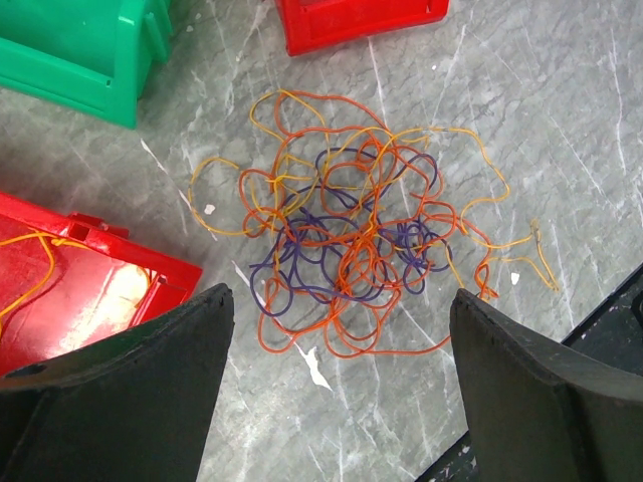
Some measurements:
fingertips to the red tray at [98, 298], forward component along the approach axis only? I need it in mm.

Around 62 mm

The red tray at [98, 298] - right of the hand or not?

No

